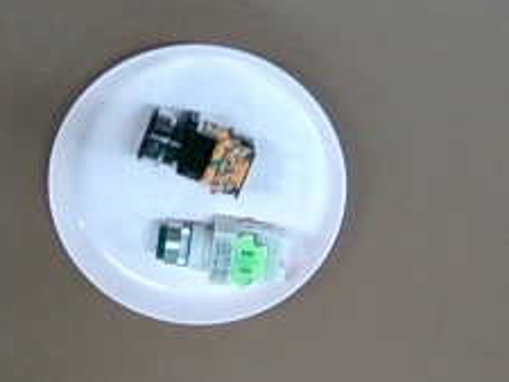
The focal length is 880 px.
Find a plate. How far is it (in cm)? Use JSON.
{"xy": [114, 195], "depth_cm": 55.2}
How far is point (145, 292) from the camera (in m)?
0.566
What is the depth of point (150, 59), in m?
0.525
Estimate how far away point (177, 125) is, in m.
0.530
